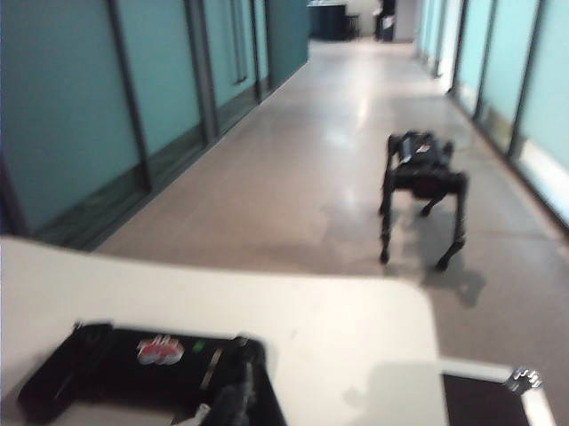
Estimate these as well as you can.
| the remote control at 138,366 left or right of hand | left |
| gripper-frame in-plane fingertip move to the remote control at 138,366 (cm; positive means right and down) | [-15, 26] |
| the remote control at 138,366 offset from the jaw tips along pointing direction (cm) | 20 |
